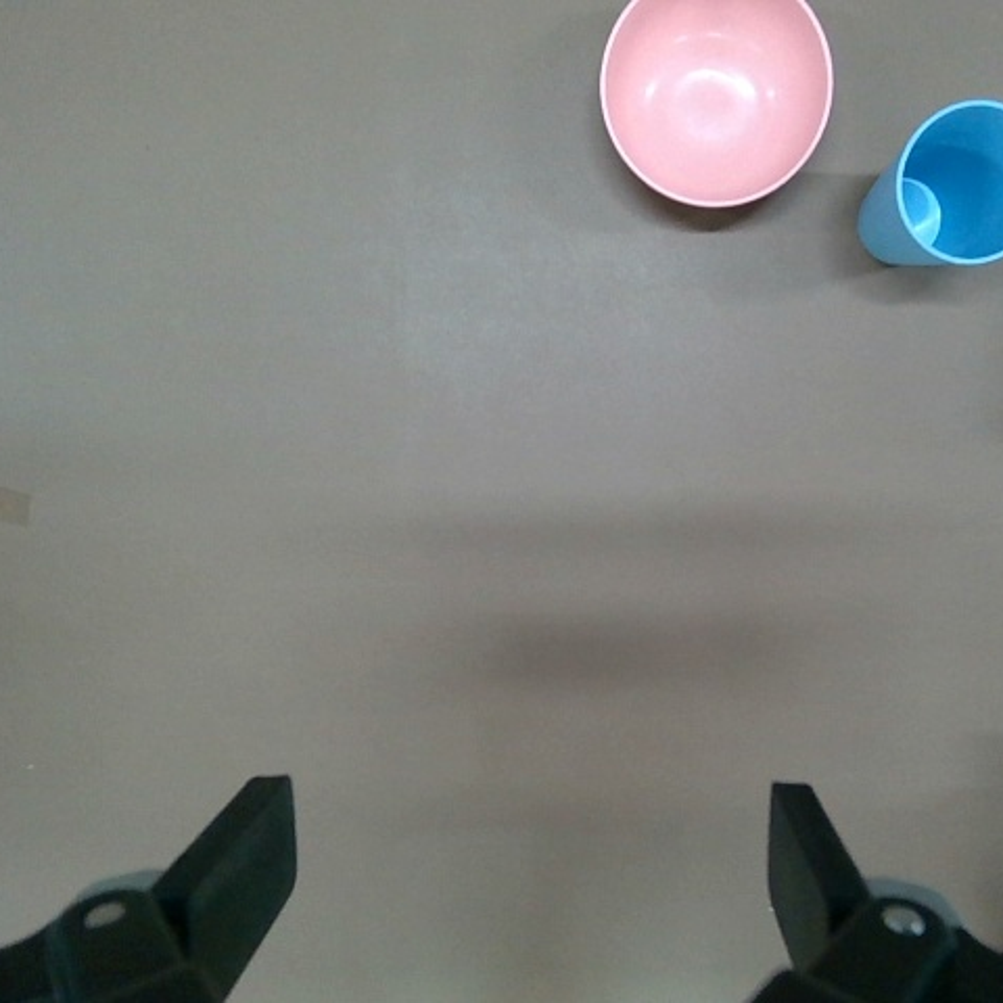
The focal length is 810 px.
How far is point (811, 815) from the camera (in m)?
0.132
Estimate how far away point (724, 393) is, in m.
0.548
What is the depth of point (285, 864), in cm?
14.7
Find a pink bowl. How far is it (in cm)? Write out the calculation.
Pixel: (715, 84)
Opposite edges: (602, 103), (830, 103)
Span in the image = 830 − 602 = 228 px
True span ≈ 13.5 cm
Depth = focal length × true span ÷ span in the image = 810 × 13.5 ÷ 228 = 48.0 cm
